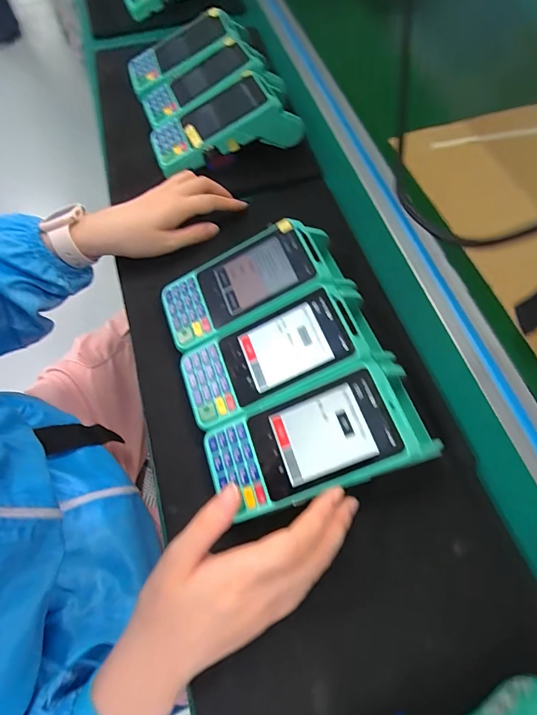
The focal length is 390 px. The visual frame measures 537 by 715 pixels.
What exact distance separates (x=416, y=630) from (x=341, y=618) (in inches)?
2.03

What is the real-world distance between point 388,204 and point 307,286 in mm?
223

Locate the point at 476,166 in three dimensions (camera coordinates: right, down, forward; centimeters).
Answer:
(28.9, -26.5, 54.3)

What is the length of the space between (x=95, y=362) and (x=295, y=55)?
0.592 meters

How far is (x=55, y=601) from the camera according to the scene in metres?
0.346

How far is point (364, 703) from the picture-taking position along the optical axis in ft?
0.828

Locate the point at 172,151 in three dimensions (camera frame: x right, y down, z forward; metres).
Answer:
(-0.115, -0.246, 0.469)

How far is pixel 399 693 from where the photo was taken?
9.97 inches

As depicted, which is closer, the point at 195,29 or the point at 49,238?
the point at 49,238

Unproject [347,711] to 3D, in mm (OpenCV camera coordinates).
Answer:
(51, 227, 251)

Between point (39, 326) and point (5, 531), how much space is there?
234 mm

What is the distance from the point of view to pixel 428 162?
541mm

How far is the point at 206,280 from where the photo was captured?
0.374 metres

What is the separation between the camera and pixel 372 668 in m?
0.264

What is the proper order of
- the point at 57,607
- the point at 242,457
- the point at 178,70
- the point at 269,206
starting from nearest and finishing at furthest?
the point at 242,457, the point at 57,607, the point at 269,206, the point at 178,70

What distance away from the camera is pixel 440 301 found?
1.345ft

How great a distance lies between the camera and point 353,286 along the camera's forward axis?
0.363 metres

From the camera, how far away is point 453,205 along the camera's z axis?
606 mm

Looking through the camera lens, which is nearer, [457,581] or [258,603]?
[258,603]

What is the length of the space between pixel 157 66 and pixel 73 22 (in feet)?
7.213

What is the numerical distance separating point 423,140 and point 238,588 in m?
0.551

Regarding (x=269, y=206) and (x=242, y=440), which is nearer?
(x=242, y=440)

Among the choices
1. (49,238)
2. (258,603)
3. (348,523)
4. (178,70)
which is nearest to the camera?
(258,603)
